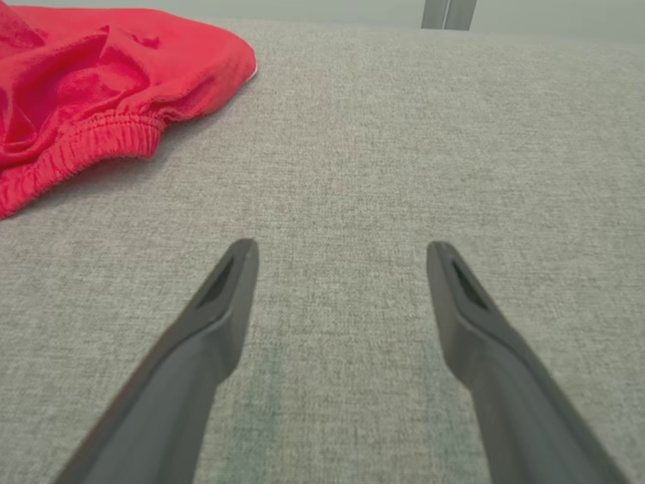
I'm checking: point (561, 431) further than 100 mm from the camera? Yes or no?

no

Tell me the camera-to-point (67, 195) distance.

173 mm

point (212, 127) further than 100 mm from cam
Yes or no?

yes

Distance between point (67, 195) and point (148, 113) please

48 mm

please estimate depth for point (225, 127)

205 mm

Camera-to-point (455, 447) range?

113 mm

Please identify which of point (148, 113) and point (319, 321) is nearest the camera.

point (319, 321)

